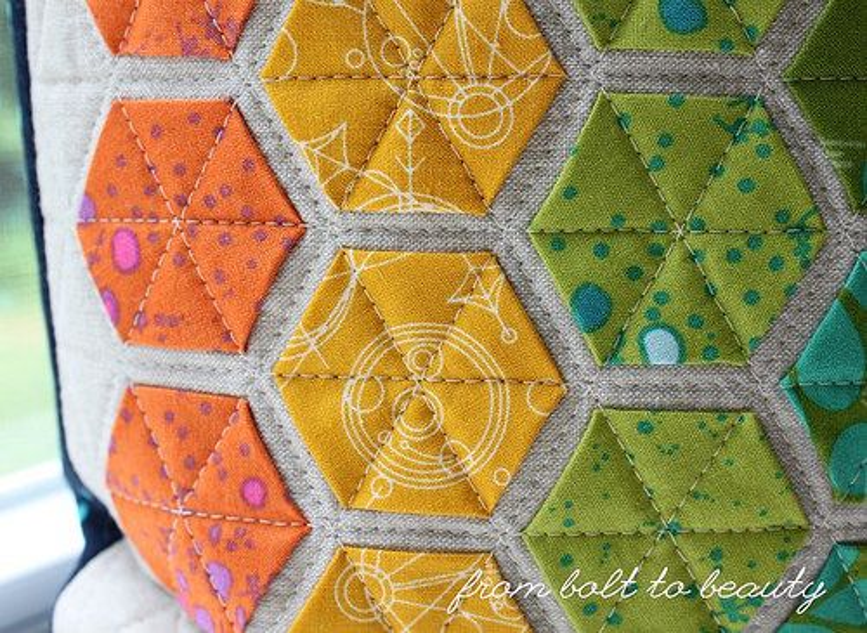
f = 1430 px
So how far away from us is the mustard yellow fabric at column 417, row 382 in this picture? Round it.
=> The distance from the camera to the mustard yellow fabric at column 417, row 382 is 10 in.
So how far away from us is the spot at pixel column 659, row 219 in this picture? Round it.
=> The distance from the camera to the spot at pixel column 659, row 219 is 9 in.
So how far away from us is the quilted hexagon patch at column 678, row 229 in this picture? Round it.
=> The distance from the camera to the quilted hexagon patch at column 678, row 229 is 9 in.
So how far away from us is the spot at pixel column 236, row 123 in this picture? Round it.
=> The distance from the camera to the spot at pixel column 236, row 123 is 10 in.
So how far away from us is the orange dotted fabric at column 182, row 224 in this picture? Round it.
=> The distance from the camera to the orange dotted fabric at column 182, row 224 is 10 in.
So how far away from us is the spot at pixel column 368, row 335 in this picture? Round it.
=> The distance from the camera to the spot at pixel column 368, row 335 is 10 in.
